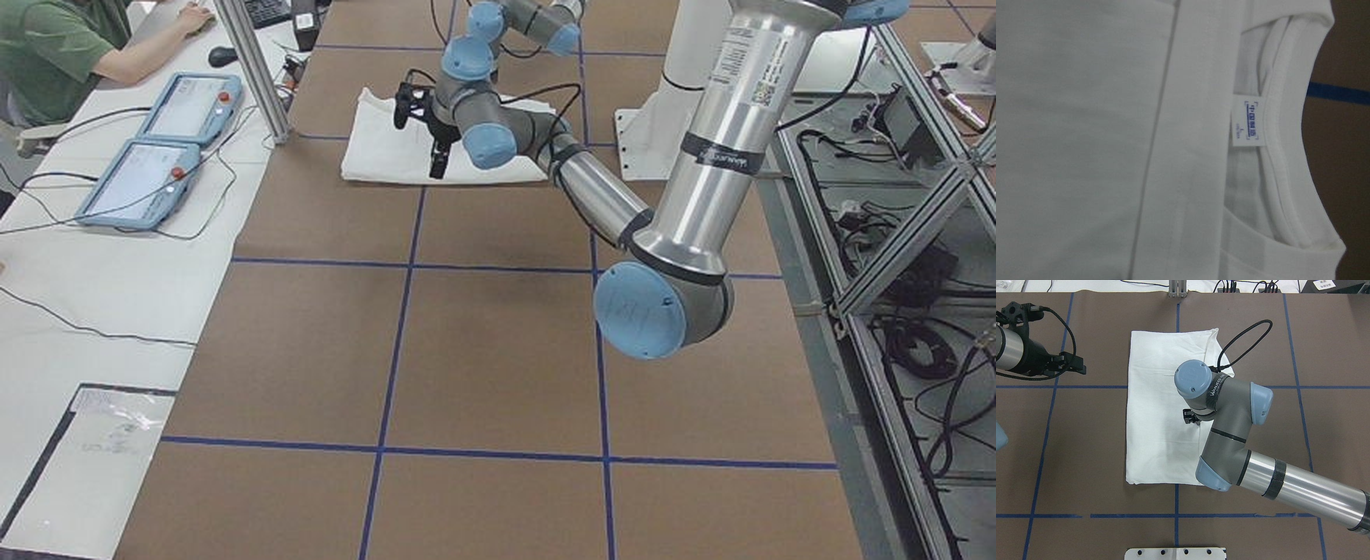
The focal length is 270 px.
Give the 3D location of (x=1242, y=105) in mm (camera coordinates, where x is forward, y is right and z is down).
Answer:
(159, 34, -20)

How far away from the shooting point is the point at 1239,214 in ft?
0.510

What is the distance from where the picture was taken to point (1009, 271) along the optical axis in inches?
4.87

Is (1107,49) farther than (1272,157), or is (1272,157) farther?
(1272,157)

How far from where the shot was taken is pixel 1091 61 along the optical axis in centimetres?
13.7

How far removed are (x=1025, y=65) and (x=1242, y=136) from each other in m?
0.119

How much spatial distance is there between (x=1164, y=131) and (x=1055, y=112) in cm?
5.4

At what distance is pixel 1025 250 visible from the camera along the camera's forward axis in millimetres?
126

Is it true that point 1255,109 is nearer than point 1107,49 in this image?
No

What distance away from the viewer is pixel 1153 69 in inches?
5.75

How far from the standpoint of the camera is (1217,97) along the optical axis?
152 millimetres

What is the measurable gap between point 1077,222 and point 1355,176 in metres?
0.175

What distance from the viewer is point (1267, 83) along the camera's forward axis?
0.539 feet

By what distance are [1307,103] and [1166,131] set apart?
3.78 inches

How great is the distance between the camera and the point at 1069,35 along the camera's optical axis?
5.38 inches

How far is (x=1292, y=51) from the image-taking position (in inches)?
6.79

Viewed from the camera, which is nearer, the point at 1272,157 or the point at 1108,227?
the point at 1108,227

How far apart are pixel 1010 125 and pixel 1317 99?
176mm

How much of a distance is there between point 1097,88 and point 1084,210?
61mm

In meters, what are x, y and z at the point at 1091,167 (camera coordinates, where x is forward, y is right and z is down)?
(0.135, -0.046, 0.014)

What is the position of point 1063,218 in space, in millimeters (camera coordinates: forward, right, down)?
(131, -58, 39)
